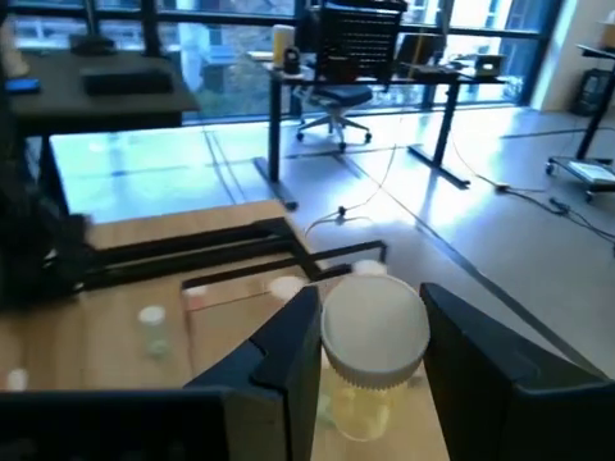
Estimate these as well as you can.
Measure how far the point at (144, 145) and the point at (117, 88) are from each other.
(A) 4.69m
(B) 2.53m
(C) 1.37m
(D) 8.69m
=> B
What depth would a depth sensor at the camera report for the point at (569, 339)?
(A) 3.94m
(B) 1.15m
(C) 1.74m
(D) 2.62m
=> C
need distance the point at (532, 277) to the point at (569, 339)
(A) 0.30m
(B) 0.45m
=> B
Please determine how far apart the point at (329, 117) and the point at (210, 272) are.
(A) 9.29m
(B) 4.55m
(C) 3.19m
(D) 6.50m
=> C
